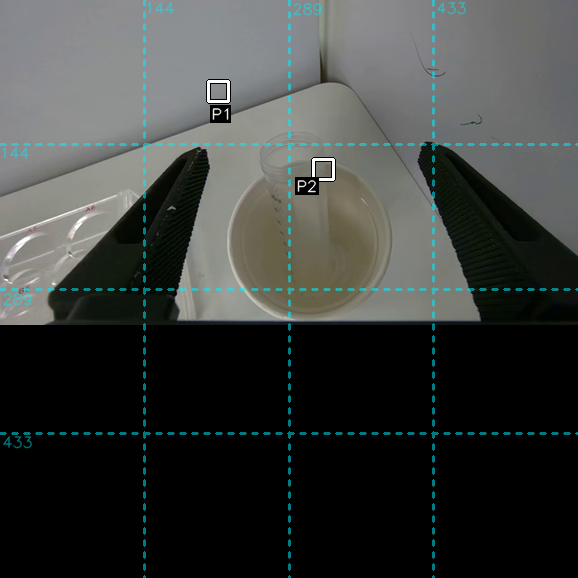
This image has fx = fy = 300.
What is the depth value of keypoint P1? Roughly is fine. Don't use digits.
twelve inches
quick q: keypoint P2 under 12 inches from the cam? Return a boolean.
true
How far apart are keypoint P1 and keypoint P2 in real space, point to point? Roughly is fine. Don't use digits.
seven inches
